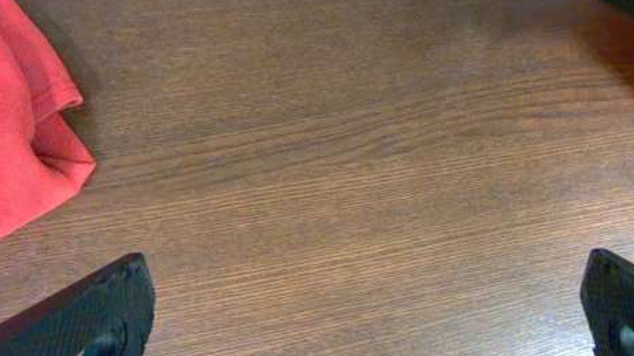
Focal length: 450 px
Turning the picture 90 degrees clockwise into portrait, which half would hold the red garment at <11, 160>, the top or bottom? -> top
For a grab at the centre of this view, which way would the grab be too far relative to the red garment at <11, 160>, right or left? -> right
